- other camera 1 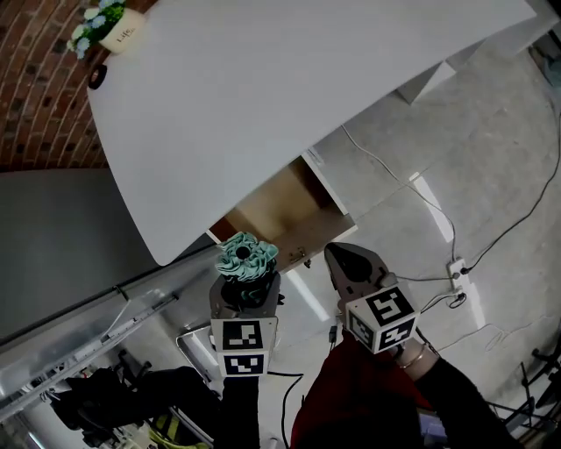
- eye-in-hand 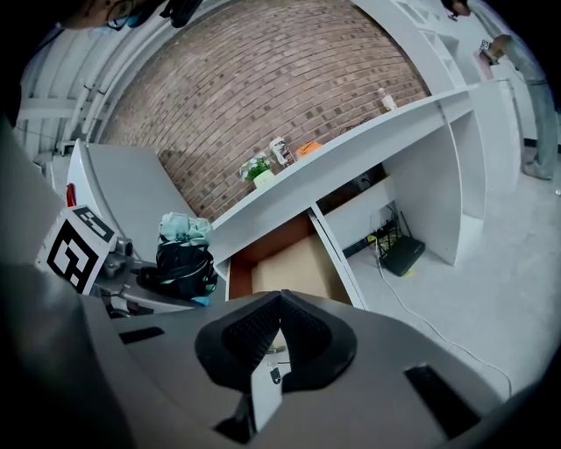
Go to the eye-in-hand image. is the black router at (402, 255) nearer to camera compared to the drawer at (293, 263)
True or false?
false
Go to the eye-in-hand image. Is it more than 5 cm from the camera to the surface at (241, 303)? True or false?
true
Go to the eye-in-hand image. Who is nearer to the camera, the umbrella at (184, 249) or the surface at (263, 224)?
the umbrella at (184, 249)
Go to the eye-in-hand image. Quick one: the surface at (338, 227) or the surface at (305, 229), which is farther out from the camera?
the surface at (338, 227)
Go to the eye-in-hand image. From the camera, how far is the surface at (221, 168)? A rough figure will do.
76 cm
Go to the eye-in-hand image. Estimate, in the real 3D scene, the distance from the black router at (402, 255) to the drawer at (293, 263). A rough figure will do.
67 cm
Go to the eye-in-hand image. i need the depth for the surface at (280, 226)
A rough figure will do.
36 cm
